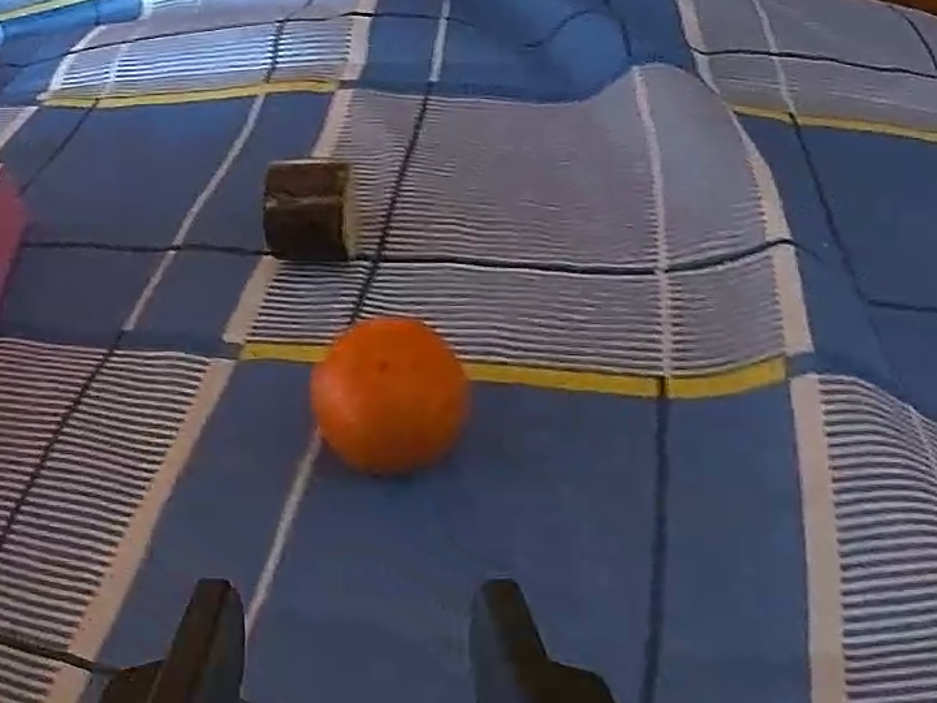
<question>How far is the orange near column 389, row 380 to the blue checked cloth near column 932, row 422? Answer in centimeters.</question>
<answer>Roughly 15.7 cm.</answer>
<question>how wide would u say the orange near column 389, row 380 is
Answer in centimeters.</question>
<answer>Maybe 3.9 cm.</answer>
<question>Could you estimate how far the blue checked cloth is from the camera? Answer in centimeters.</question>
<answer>Roughly 18.6 cm from the viewpoint.</answer>
